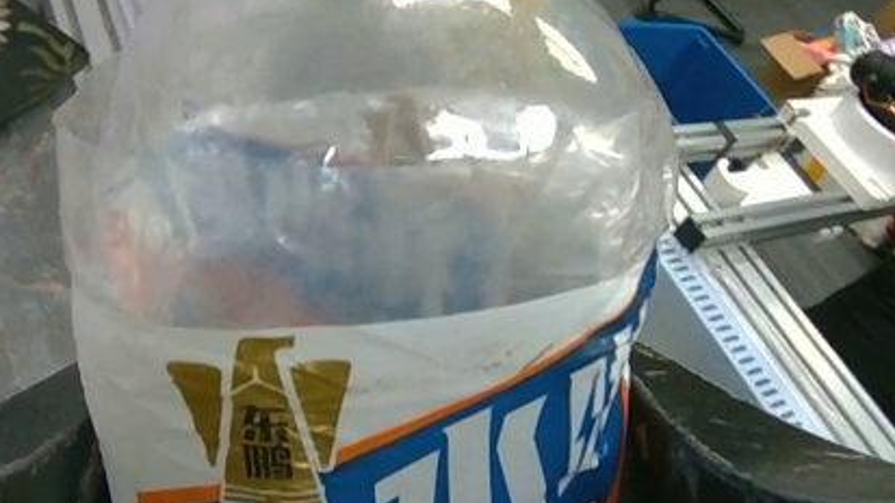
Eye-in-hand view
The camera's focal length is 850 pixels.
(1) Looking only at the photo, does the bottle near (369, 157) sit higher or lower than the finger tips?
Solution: higher
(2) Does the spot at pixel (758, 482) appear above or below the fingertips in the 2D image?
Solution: below
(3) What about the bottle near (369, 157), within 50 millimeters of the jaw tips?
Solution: no
